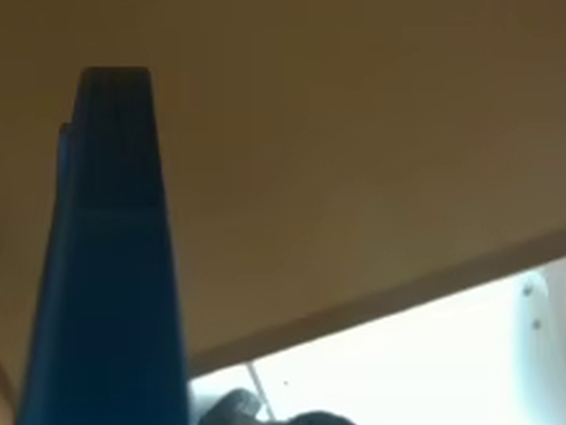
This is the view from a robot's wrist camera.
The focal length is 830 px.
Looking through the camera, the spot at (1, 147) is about 82.9 centimeters away.
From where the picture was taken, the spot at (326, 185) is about 90.5 centimeters away.
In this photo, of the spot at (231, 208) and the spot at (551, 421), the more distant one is the spot at (551, 421).
